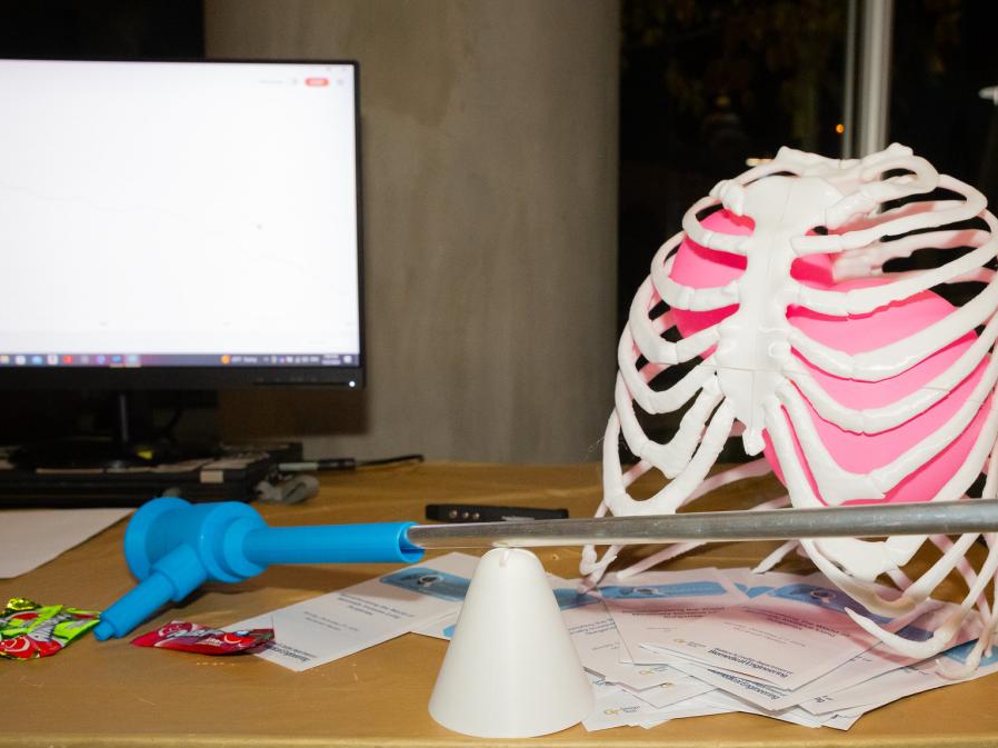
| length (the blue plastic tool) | 17.2 cm |
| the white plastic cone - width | 6.5 cm |
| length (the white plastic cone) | 9.2 cm |
